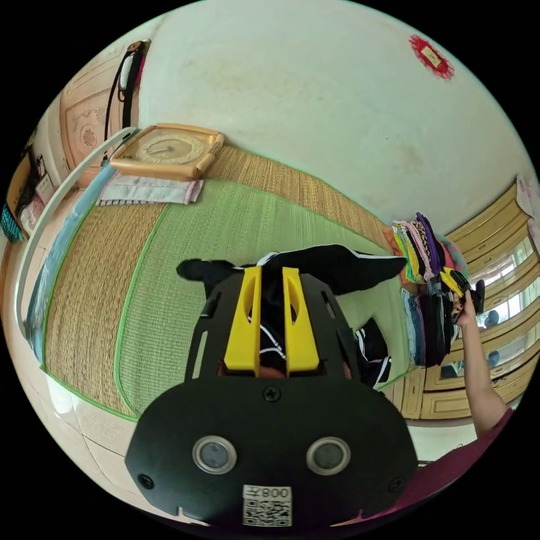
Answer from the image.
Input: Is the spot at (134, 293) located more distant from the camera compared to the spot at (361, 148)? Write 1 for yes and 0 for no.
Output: 0
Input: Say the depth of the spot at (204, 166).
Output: 47.4 centimeters
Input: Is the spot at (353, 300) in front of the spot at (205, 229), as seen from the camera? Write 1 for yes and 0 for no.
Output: 0
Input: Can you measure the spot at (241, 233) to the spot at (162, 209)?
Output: 29.9 centimeters
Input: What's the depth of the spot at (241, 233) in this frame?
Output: 53.6 centimeters
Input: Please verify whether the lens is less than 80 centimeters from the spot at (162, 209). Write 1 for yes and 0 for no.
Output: 1
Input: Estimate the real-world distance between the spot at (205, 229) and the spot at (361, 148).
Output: 92.5 centimeters
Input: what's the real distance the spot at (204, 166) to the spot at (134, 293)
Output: 49.1 centimeters
